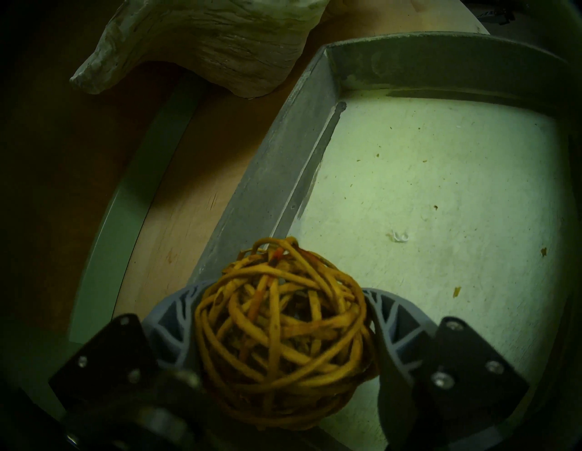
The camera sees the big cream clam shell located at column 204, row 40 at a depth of 6.2 in.
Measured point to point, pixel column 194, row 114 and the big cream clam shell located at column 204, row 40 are 9.1 in apart.
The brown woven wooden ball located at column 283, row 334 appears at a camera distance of 2.8 in.
